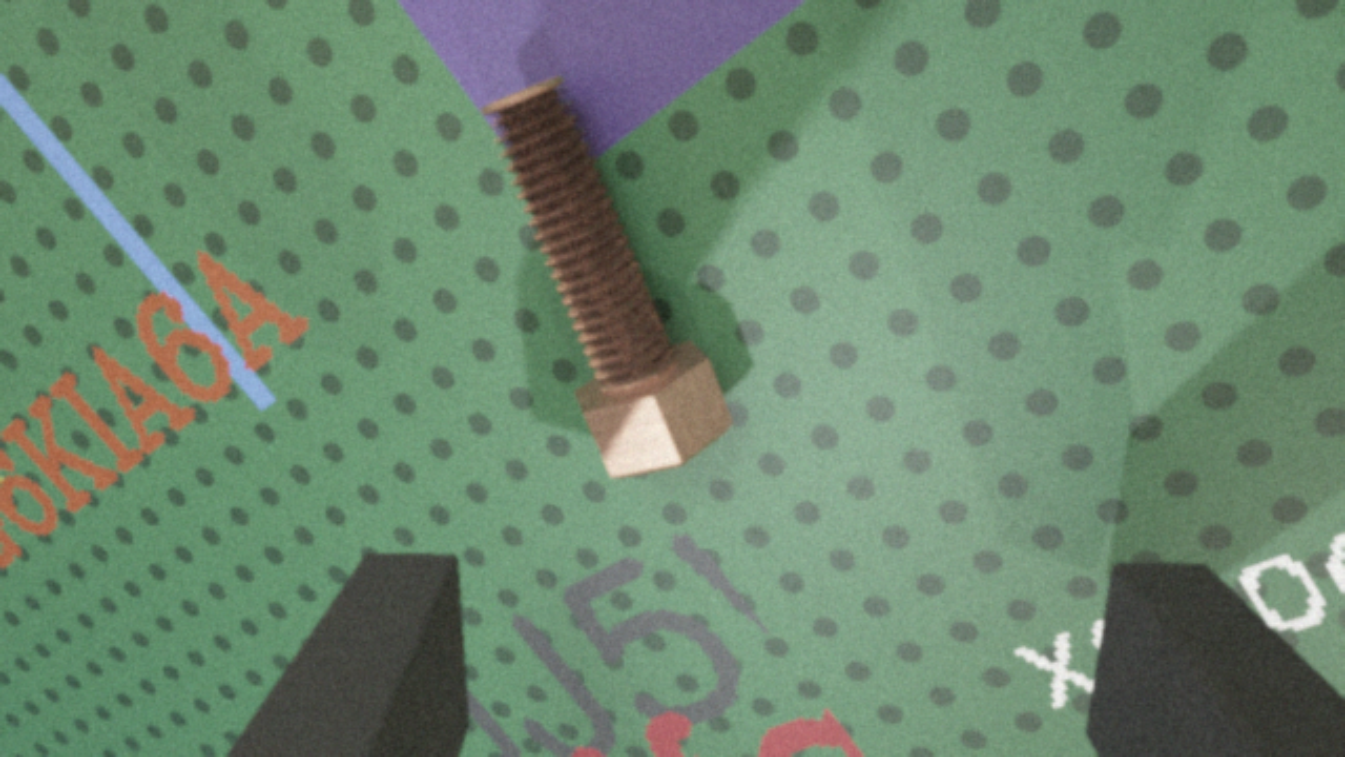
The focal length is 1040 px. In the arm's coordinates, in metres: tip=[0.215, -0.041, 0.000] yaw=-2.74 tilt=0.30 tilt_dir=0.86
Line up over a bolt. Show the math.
Bolt: at (606, 295)
Where the gripper would land: (818, 518)
Gap right in the picture ≈ -0.023 m
Gap up in the picture ≈ 0.032 m
Picture right, in the arm's axes = (cos(yaw), sin(yaw)) = (cos(-2.74), sin(-2.74)) = (-0.920, -0.391)
Picture up, in the arm's axes = (-sin(yaw), cos(yaw)) = (0.391, -0.920)
Move = gap right × picture right + gap up × picture up = -0.023 × (-0.920, -0.391) + 0.032 × (0.391, -0.920) = (0.034, -0.020) m
Target = tip + move = (0.215, -0.041) + (0.034, -0.020) = (0.249, -0.061) m
Length of the move = √(0.034² + (-0.020)²) = 0.039 m
Lined up already (within 0.02 m)? 0.039 ≥ 0.02, so no
